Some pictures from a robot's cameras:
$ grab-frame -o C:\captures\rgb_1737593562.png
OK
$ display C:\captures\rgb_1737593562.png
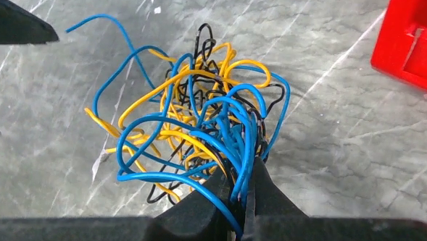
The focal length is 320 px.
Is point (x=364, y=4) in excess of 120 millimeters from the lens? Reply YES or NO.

YES

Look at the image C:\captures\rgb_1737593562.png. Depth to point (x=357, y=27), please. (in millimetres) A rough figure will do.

173

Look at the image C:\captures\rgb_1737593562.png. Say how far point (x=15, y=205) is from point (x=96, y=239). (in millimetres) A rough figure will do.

363

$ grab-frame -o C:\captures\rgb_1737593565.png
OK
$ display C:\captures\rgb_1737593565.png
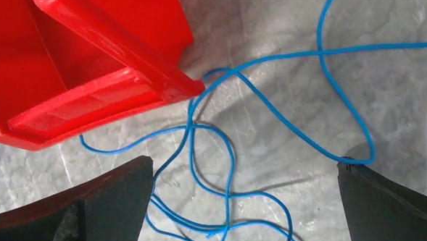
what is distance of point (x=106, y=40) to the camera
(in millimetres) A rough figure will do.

103

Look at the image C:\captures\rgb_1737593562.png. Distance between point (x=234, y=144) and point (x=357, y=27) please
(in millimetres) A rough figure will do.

108

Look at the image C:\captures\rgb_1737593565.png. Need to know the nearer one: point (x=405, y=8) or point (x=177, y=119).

point (x=405, y=8)

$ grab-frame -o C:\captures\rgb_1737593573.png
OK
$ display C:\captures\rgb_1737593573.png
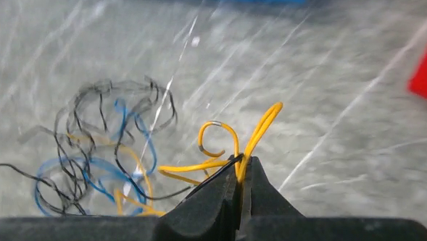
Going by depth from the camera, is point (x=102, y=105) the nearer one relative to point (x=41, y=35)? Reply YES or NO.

YES

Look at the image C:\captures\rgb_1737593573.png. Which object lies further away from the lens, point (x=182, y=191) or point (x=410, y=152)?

point (x=182, y=191)

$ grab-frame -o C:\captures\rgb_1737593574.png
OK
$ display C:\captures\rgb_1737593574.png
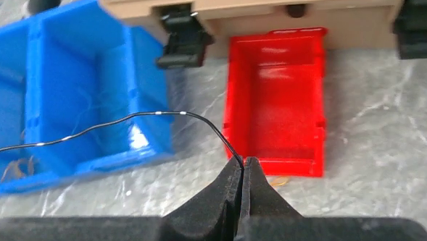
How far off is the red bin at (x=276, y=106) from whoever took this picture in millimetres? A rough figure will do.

453

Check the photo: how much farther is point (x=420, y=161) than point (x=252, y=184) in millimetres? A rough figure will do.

268

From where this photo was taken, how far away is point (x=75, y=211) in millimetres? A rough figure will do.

520

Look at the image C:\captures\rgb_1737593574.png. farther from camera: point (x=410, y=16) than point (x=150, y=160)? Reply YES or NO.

NO

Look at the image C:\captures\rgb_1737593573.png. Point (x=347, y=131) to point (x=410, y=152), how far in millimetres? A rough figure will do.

43

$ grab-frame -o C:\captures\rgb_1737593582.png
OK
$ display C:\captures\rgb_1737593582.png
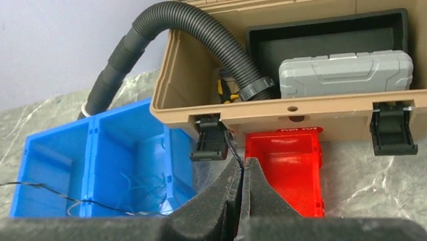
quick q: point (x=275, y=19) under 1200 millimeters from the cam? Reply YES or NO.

YES

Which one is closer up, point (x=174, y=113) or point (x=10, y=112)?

point (x=174, y=113)

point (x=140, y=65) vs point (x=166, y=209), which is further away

point (x=140, y=65)

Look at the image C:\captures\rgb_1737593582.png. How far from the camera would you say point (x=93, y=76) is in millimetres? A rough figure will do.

820

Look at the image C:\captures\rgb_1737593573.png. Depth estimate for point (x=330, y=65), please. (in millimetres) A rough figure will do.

229

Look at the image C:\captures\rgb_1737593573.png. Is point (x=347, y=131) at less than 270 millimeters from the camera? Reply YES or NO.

YES

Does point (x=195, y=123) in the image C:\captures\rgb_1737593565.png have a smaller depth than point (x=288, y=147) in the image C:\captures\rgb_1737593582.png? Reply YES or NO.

YES

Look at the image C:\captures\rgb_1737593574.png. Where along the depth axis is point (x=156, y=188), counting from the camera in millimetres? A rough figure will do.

484

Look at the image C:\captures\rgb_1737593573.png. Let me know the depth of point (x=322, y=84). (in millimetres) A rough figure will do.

229

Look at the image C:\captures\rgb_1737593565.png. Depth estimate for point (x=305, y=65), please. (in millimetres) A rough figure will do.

141

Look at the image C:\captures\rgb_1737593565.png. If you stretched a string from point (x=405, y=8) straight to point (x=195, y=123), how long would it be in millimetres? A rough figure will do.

116

